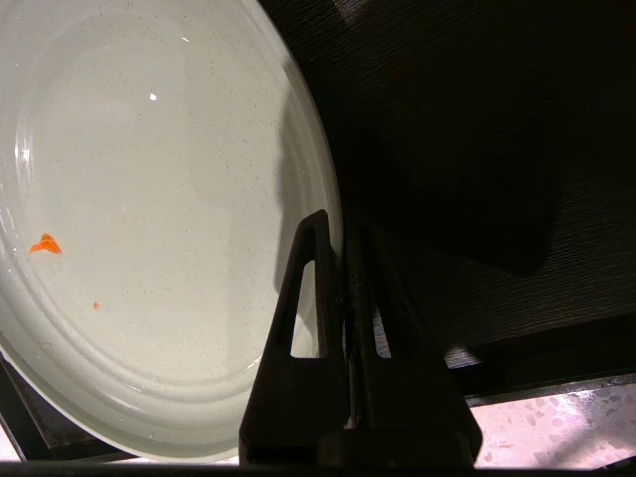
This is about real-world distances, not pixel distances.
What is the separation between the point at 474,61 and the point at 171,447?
181 millimetres

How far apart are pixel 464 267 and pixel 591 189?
0.140 ft

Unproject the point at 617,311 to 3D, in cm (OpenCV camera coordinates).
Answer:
(8.9, 2.2, 12.9)

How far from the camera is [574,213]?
0.129 metres

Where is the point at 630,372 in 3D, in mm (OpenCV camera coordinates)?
(90, 39, 126)

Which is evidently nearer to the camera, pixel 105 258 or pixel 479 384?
pixel 479 384

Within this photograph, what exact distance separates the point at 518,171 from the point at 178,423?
0.536 ft

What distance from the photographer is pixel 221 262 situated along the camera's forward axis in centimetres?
16.6

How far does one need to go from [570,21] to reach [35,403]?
0.315m

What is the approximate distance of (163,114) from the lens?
0.513 feet

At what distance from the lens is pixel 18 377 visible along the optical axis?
0.246 m

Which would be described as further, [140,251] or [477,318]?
[140,251]

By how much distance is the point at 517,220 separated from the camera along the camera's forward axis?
0.134 metres

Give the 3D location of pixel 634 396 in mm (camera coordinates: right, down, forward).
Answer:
(100, 50, 138)

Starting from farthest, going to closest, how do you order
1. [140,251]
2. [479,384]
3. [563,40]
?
[140,251]
[479,384]
[563,40]

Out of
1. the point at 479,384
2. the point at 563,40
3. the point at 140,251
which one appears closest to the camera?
the point at 563,40

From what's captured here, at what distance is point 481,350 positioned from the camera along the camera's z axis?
0.148 meters

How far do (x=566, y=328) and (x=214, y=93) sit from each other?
0.455 ft

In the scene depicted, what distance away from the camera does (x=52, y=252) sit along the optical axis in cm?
19.4

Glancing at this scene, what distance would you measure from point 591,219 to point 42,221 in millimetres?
218

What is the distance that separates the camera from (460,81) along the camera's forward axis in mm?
131

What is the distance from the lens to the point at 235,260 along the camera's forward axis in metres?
0.163

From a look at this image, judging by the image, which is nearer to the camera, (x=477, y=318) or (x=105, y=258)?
(x=477, y=318)
